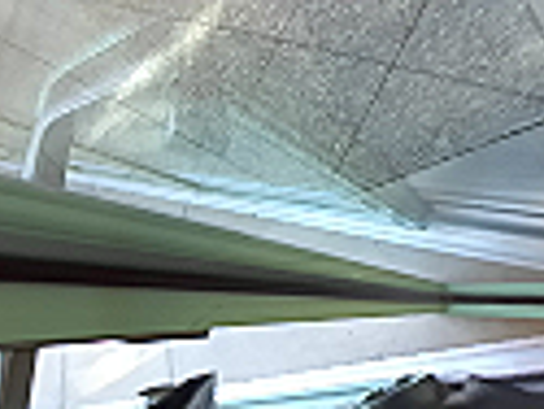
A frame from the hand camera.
Seen from the camera, which is farther off, the spot at pixel [36, 341] or the spot at pixel [437, 241]? Use a full sentence.
When the spot at pixel [36, 341] and the spot at pixel [437, 241] are compared by camera distance, the farther is the spot at pixel [437, 241].
the depth at the spot at pixel [137, 211] (inches)? Use a full sentence.
The camera is separated from the spot at pixel [137, 211] by 9.2 inches.
How far does the spot at pixel [419, 232] lie from the point of view of this shot (inches)? Use a full sentence.
The spot at pixel [419, 232] appears at a camera distance of 42.1 inches.
